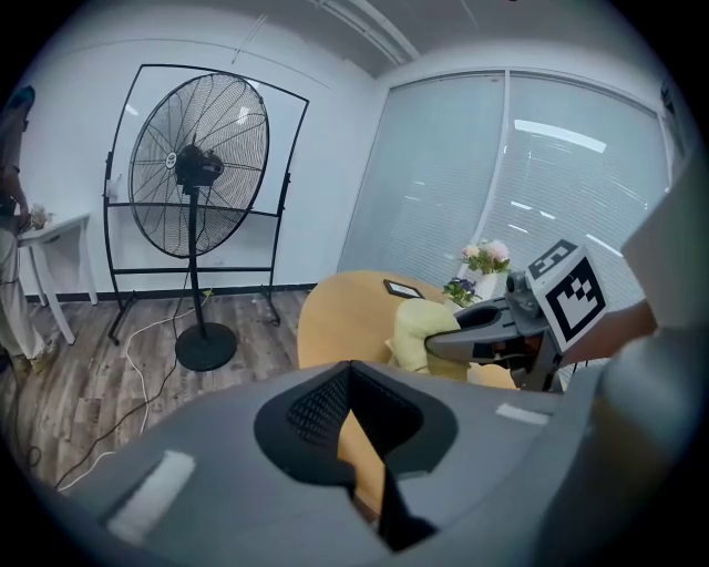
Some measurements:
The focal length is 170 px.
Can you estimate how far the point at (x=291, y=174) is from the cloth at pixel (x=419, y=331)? 1540 mm
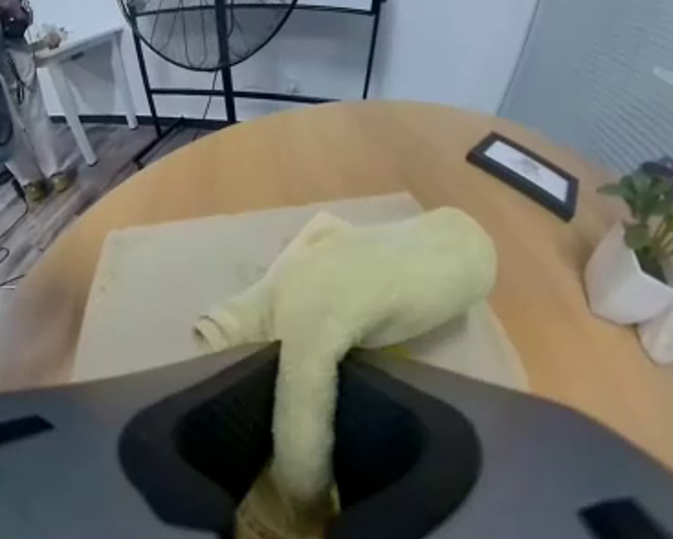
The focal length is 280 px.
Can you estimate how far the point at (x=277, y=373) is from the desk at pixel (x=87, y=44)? 2018 mm
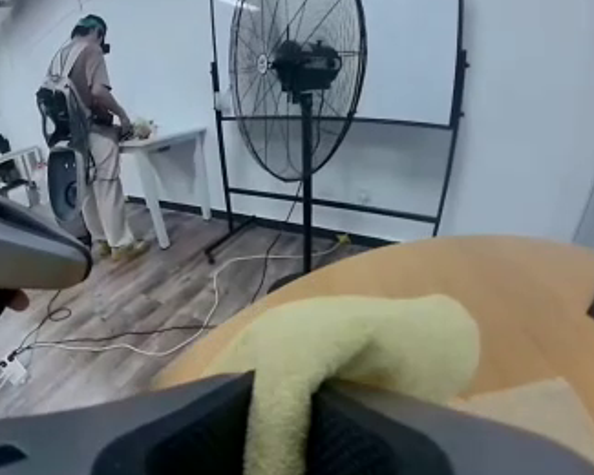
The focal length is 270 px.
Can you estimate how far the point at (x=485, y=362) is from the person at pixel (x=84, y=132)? 1905 mm
